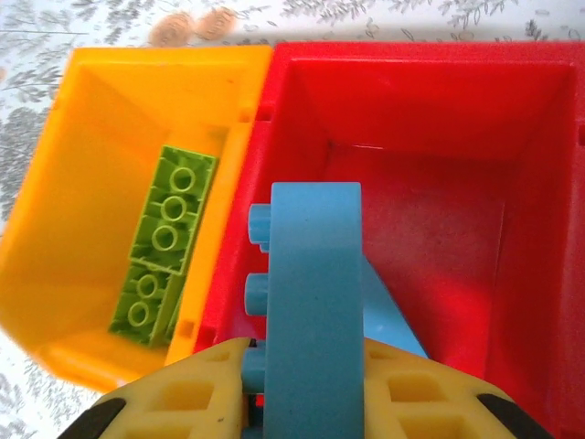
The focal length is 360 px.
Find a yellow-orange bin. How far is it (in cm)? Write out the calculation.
Location: (111, 137)
Endpoints: (73, 382), (162, 49)
Size in pixels = √((162 − 73)² + (382 − 49)²) = 345 px
True size ≈ 18.2 cm
Depth = focal length × true size / size in pixels = 360 × 18.2 / 345 = 19.0 cm
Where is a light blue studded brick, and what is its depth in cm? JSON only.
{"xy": [315, 302], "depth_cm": 7.2}
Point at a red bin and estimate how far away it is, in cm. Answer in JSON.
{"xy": [411, 119], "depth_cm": 17.2}
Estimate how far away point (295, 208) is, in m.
0.077
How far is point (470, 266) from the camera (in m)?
0.178
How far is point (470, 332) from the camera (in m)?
0.171
